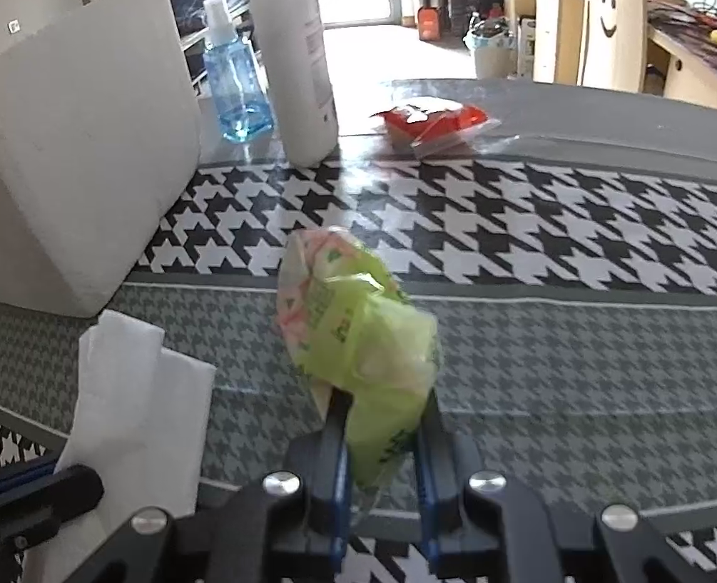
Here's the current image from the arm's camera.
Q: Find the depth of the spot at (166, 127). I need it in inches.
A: Approximately 10.9 in
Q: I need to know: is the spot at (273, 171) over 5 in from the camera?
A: Yes
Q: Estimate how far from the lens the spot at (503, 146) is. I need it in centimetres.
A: Approximately 28.7 cm
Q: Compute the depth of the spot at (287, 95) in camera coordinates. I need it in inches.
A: Approximately 10.3 in
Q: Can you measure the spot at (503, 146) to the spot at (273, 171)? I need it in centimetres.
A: Approximately 16.5 cm
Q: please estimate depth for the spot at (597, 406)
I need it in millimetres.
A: Approximately 151 mm
